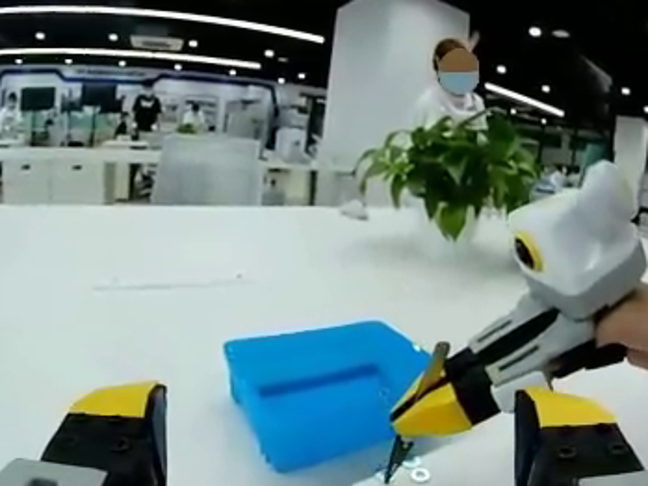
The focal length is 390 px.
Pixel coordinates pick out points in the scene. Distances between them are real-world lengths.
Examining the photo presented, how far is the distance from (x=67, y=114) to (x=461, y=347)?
5.32m

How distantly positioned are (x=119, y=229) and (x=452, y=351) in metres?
0.72

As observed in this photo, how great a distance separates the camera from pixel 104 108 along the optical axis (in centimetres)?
435.6

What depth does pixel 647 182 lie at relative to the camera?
4.24 meters

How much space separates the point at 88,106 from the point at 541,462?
5.54 m

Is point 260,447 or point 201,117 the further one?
point 201,117

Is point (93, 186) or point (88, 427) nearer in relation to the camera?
point (88, 427)

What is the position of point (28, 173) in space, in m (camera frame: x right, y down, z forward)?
(-1.915, -0.386, 1.976)

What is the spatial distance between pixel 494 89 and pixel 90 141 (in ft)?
17.52

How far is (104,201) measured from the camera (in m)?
2.32

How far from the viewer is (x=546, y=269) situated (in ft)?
0.65

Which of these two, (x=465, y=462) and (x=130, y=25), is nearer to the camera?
(x=465, y=462)

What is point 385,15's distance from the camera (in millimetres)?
3011

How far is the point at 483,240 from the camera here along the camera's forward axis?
1.05m

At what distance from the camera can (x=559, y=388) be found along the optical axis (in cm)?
36.0

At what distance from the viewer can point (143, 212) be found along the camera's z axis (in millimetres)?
986

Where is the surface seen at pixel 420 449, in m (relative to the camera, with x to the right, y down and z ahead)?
(0.076, 0.173, 0.285)

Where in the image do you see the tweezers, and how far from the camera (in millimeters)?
(396, 462), 248 millimeters
